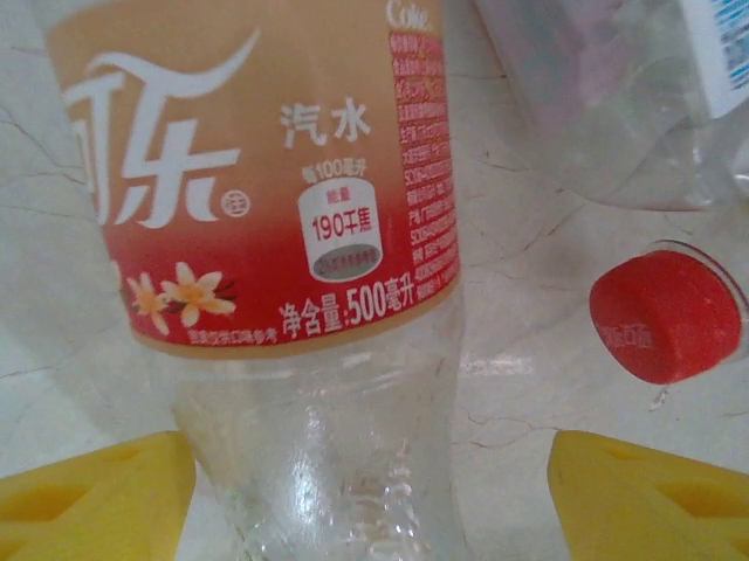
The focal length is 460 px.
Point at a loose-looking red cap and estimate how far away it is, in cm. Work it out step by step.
Pixel: (664, 316)
Endpoints: (637, 257), (706, 371)
Apparent size = √((706 − 637)² + (371 − 257)²) = 133 px
Physical size ≈ 2.9 cm
Depth = focal length × physical size ÷ apparent size = 460 × 2.9 ÷ 133 = 10.0 cm
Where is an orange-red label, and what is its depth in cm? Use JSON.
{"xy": [263, 187], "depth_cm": 5.3}
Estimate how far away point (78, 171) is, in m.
0.10
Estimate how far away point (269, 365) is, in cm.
6.3
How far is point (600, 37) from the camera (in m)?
0.08
